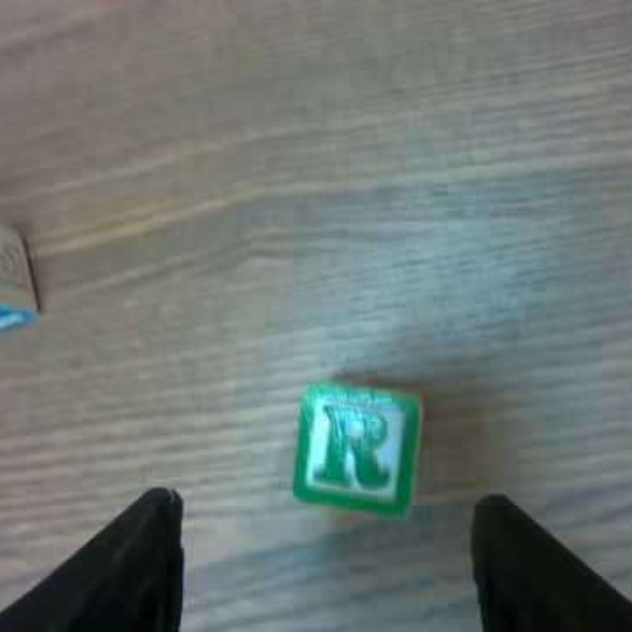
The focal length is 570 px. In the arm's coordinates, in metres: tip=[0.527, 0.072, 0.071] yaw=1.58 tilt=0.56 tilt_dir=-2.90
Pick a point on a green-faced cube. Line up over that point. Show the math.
Green-faced cube: pixel (359, 422)
Where the gripper would land: (370, 477)
Offset right in the picture ≈ -0.003 m
Offset up in the picture ≈ 0.013 m
Picture right, in the arm's axes = (cos(yaw), sin(yaw)) = (cos(1.58), sin(1.58)) = (-0.009, 1.000)
Picture up, in the arm's axes = (-sin(yaw), cos(yaw)) = (-1.000, -0.009)
Move = offset right × picture right + offset up × picture up = -0.003 × (-0.009, 1.000) + 0.013 × (-1.000, -0.009) = (-0.013, -0.003) m
New position = tip + move = (0.527, 0.072) + (-0.013, -0.003) = (0.514, 0.069) m
Length of the move = √((-0.013)² + (-0.003)²) = 0.013 m
Lined up before moving (within 0.02 m)? 0.013 < 0.02, so yes
